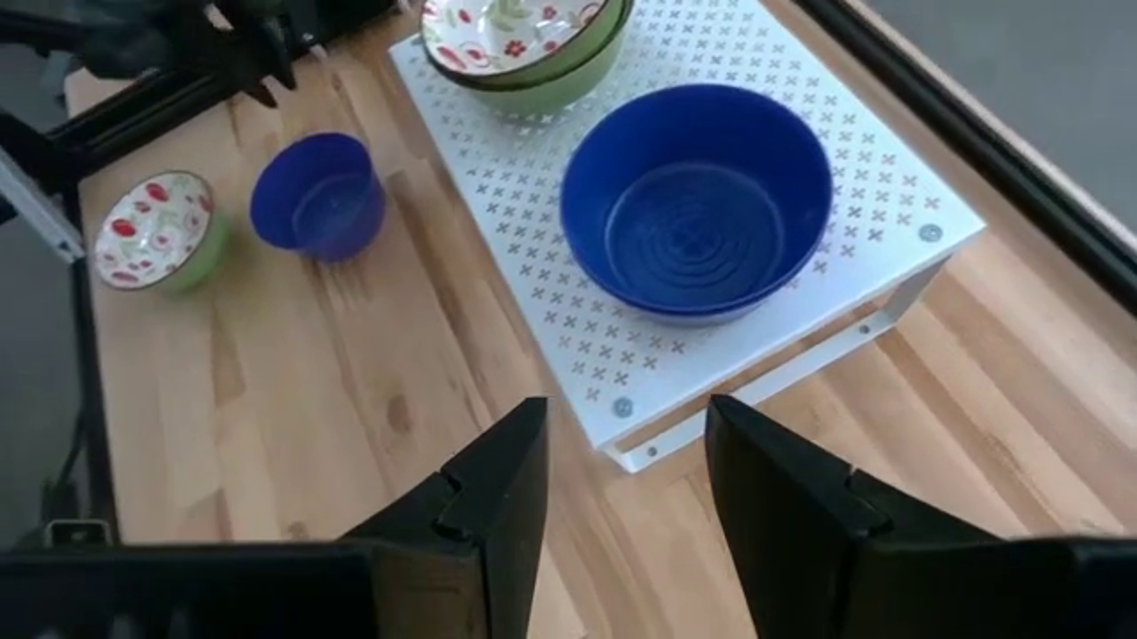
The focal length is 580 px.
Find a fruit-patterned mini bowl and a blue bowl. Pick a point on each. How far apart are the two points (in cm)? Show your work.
Fruit-patterned mini bowl: pixel (164, 233), depth ≈ 55.5 cm
Blue bowl: pixel (697, 189), depth ≈ 29.8 cm
Difference across the image ≈ 46.7 cm
Depth difference = 55.5 - 29.8 = 25.7 cm
Distance = sqrt(difference across the image^2 + depth difference^2) = sqrt(46.7^2 + 25.7^2) = 53.3 cm
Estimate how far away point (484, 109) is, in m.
0.367
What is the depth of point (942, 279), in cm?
40.1
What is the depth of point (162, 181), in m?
0.537
